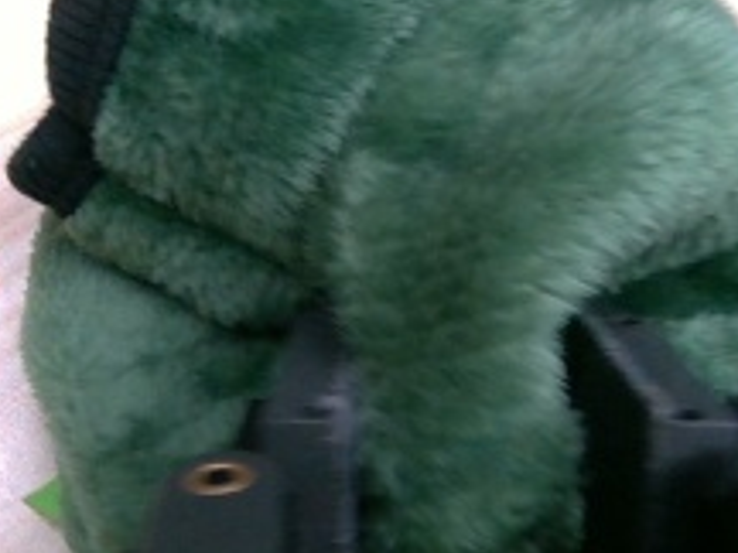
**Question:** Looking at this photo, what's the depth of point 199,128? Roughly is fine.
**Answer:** It's 4 inches away.

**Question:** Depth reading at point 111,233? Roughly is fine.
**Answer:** Somewhere near 4 inches.

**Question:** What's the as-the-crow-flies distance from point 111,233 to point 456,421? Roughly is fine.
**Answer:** The distance is about 2 inches.

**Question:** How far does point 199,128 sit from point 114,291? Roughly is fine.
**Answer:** I get 1 inch.

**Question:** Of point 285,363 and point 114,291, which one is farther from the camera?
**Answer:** Looks like point 114,291.

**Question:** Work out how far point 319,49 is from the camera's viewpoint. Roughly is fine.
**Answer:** About 4 inches.

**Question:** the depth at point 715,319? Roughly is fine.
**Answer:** It's 4 inches away.

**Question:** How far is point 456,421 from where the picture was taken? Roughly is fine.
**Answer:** 3 inches or so.

